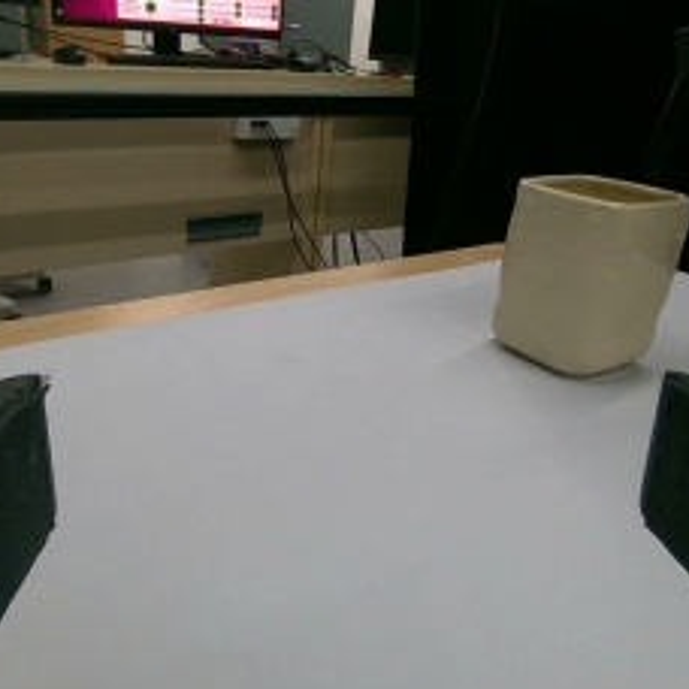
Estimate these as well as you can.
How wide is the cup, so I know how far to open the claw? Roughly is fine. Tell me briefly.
About 10 cm.
